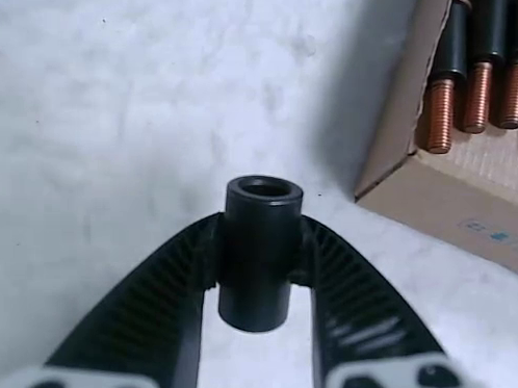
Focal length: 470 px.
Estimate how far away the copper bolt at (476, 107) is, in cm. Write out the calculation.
True size ≈ 3.2 cm
Endpoints: (473, 133), (484, 61)
Apparent size = √((484 − 473)² + (133 − 61)²) = 73 px
Distance from the camera = focal length × true size ÷ apparent size = 470 × 3.2 ÷ 73 = 20.6 cm
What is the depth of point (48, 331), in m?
0.155
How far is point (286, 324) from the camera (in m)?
0.166
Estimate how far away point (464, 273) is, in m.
0.184
